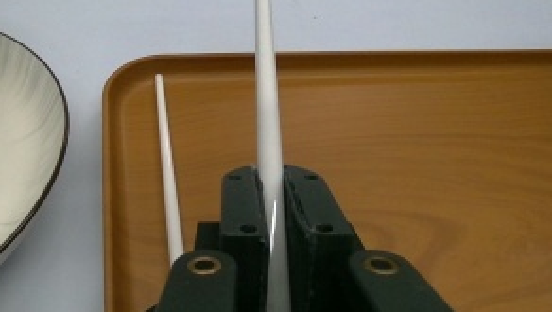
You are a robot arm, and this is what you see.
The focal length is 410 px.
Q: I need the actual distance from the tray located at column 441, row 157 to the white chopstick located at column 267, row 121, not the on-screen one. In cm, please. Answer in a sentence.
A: The tray located at column 441, row 157 and the white chopstick located at column 267, row 121 are 14.4 cm apart.
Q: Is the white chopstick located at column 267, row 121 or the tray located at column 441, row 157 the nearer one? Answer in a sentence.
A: For the white chopstick located at column 267, row 121 versus the tray located at column 441, row 157, closer to the camera is the white chopstick.
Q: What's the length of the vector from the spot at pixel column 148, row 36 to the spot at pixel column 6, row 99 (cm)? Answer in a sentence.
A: Measured point to point, the spot at pixel column 148, row 36 and the spot at pixel column 6, row 99 are 10.2 cm apart.
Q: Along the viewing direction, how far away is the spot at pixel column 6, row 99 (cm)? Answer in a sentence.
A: The depth of the spot at pixel column 6, row 99 is 18.3 cm.
